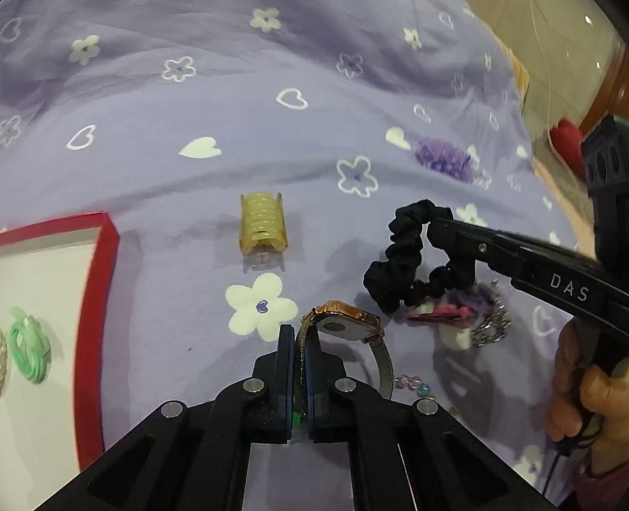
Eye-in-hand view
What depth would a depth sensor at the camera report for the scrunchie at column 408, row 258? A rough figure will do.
152 mm
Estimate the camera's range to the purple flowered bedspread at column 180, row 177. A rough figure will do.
185 mm
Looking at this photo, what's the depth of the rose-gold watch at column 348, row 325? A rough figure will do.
123 mm
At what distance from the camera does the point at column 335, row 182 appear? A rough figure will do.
222 mm
